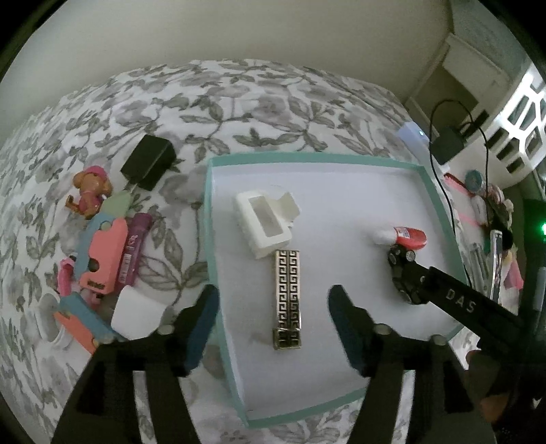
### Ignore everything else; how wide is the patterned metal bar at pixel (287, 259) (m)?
0.018

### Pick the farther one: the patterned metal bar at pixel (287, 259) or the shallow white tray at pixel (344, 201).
shallow white tray

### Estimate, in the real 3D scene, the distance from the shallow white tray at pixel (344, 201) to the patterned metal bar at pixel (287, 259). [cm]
9.7

